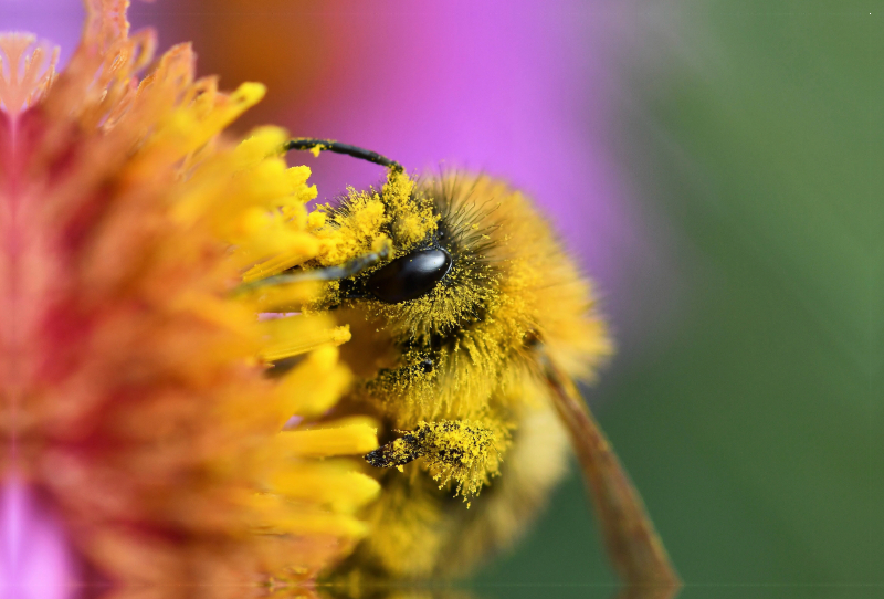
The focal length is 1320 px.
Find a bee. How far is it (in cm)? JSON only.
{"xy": [466, 370], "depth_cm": 3.3}
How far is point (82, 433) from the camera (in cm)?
2.6
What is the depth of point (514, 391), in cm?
3.5
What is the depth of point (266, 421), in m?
0.028
